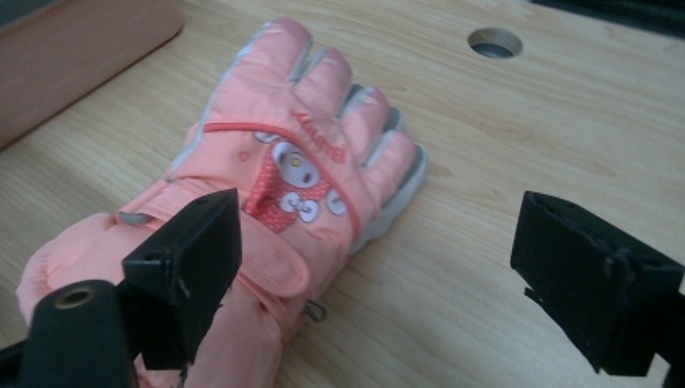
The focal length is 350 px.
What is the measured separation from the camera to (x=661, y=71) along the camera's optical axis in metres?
0.30

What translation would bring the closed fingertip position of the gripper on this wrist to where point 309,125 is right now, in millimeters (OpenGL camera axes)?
(-25, 40, -59)

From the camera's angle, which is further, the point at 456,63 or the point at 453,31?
the point at 453,31

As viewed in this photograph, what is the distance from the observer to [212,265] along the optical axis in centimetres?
7.7

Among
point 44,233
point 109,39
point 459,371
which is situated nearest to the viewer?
point 459,371

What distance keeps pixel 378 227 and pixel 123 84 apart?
0.888 ft

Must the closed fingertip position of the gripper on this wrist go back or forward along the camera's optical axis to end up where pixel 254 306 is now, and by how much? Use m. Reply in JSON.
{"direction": "forward", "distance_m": 0.027}

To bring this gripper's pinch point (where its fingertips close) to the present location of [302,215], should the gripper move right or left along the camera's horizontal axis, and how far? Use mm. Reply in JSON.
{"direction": "left", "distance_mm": 27}

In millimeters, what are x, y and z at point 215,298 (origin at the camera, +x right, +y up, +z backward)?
(-29, -24, -79)

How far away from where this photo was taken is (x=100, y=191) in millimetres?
248

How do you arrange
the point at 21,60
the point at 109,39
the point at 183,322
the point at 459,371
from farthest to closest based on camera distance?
the point at 109,39 → the point at 21,60 → the point at 459,371 → the point at 183,322

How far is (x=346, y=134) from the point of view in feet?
0.62

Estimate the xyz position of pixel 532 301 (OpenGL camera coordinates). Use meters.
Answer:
(0.106, -0.060, -0.195)

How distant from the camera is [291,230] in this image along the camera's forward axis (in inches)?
6.33

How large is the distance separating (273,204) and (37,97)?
250mm

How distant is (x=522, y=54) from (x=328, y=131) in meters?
0.24

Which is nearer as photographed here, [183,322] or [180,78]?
[183,322]

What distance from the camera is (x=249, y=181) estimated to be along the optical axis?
6.20 inches

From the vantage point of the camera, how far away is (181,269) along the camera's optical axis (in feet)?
0.21

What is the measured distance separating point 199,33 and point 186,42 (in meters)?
0.02

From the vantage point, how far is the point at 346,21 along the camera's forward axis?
35.8 centimetres

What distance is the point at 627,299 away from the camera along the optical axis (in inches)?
2.40

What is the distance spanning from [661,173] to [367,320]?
22.8cm

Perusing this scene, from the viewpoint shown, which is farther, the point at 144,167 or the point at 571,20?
the point at 571,20

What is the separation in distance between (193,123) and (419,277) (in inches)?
8.31

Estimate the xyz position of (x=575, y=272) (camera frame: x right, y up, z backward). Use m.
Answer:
(0.048, -0.016, -0.072)

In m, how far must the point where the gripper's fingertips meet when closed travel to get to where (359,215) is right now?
0.07
